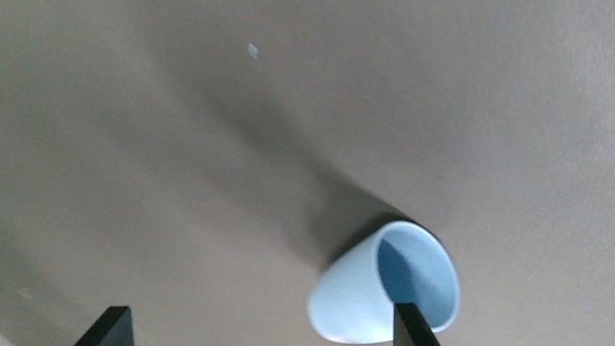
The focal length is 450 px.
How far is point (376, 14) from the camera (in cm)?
23.8
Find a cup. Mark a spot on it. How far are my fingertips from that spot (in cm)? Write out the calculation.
Where the fingertips would meet: at (264, 333), depth: about 16.4 cm
Cup: at (400, 265), depth: about 34.6 cm
Ahead = object depth - fingertip depth = 34.6 - 16.4 = 18.2 cm
Right of the fingertips: about 9.4 cm
Down from the fingertips: about 1.6 cm
Distance = sqrt(ahead^2 + right^2 + down^2) = sqrt(18.2^2 + 9.4^2 + 1.6^2) = 20.5 cm
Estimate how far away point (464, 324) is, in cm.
38.9
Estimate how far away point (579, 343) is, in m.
0.366
